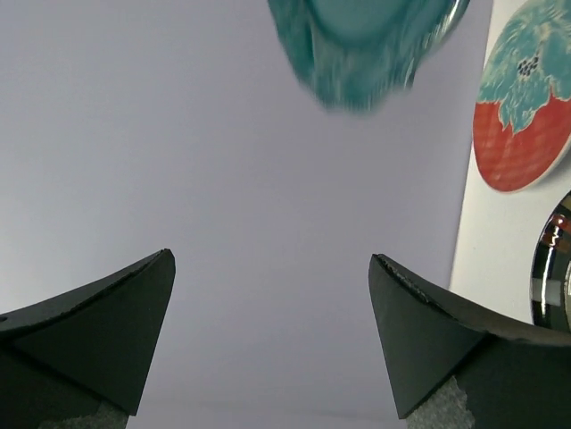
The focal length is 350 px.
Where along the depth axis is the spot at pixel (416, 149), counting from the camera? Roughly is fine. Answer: 58 centimetres.
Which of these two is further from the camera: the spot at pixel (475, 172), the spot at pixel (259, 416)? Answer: It would be the spot at pixel (259, 416).
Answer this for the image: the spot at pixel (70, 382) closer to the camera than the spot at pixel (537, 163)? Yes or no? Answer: Yes.
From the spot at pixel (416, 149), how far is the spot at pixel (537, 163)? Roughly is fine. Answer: I'd say 22 centimetres.
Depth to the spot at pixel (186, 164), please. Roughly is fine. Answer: Around 59 centimetres.
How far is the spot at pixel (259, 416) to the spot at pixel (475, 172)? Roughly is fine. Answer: About 59 centimetres apart.
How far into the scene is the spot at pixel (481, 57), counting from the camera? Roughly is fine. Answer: That's 54 centimetres.
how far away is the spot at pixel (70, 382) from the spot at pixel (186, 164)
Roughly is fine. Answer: Approximately 54 centimetres.
